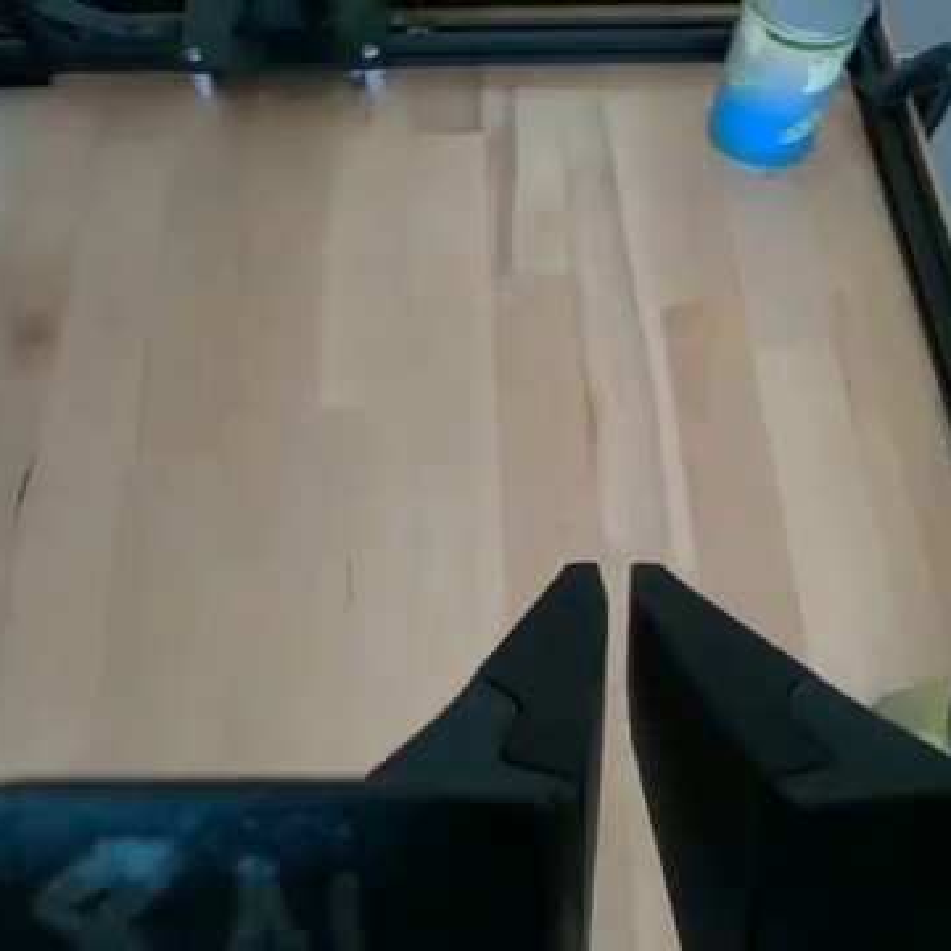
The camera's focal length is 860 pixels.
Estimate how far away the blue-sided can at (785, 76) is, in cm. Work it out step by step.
Actual span ≈ 6.2 cm
Edge pixels: (728, 57), (833, 92)
Span in the image = √((833 − 728)² + (92 − 57)²) = 111 px
Distance = focal length × actual span ÷ span in the image = 860 × 6.2 ÷ 111 = 48.0 cm
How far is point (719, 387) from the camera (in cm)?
46.1
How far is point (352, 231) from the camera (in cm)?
49.7
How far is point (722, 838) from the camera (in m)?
0.07
